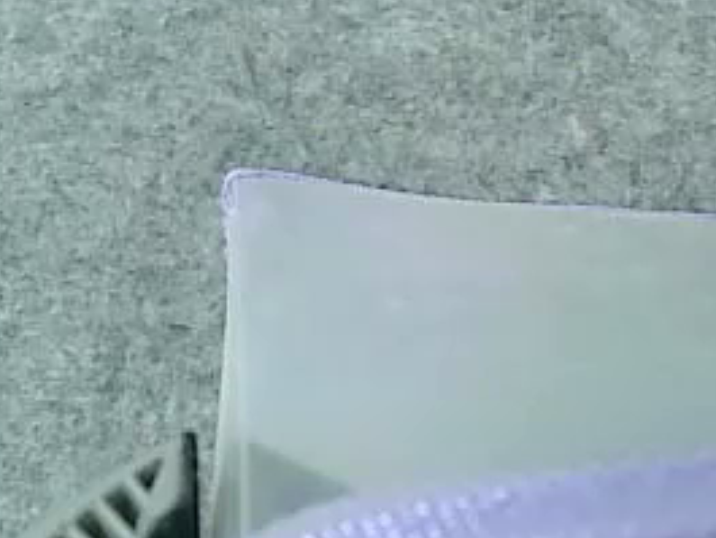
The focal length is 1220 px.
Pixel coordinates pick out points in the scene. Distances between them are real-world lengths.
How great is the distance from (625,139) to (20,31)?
16.4cm

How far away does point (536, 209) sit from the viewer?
29.5 centimetres

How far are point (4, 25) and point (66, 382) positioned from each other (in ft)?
0.348

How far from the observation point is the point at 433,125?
1.036 ft

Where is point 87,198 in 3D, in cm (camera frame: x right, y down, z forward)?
(-6.9, -1.8, 30.8)

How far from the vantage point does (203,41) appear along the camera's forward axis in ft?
1.072

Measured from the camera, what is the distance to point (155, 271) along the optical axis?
299 millimetres

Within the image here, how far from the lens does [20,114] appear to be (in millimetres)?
318

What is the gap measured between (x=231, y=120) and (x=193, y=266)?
0.042 metres

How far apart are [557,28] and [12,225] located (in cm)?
15.2

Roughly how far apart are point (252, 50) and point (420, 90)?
46 mm

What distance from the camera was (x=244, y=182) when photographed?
307 mm

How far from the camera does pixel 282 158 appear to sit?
1.023 ft

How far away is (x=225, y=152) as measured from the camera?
313 millimetres

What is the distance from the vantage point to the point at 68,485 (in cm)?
27.8

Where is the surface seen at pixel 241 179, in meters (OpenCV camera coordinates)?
(-0.029, -0.023, 0.308)

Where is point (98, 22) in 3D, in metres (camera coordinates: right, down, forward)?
(-0.071, -0.067, 0.330)
